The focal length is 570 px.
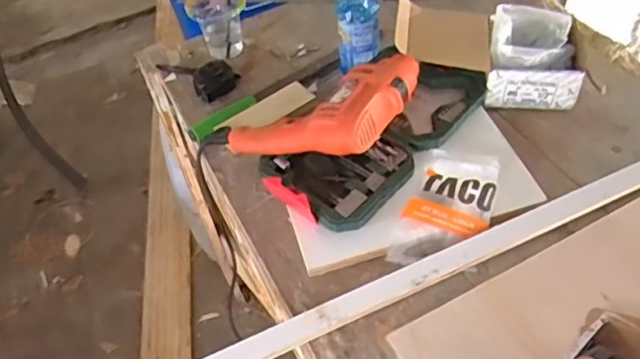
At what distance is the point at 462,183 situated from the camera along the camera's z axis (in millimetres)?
684

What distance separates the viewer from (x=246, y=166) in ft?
2.621

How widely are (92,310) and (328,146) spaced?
46.29 inches

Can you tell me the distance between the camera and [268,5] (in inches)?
41.13

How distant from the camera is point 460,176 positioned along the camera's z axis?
27.54 inches

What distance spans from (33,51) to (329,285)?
2.098 m

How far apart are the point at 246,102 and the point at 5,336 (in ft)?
3.848

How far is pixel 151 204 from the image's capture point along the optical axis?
1787mm

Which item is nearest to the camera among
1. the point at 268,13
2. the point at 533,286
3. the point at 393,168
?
the point at 533,286

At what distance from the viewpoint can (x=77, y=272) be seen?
64.93 inches

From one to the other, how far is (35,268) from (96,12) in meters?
1.182

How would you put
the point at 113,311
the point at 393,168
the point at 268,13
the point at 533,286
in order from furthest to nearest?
1. the point at 113,311
2. the point at 268,13
3. the point at 393,168
4. the point at 533,286

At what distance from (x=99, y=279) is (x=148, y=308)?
0.188 metres

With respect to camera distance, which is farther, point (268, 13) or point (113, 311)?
point (113, 311)

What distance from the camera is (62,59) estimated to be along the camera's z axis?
7.765ft

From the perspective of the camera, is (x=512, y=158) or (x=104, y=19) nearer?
(x=512, y=158)

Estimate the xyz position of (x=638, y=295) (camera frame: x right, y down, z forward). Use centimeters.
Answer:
(34.2, 12.5, 61.5)

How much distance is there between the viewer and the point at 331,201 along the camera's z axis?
0.693 meters

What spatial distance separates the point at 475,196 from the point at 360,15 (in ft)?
1.007

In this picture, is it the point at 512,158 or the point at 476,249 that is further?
the point at 512,158

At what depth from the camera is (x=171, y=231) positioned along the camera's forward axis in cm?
173.3

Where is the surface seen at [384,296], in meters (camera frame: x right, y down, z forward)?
(0.072, 0.130, 0.634)

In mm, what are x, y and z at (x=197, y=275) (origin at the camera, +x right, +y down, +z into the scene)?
(-350, 273, 1629)
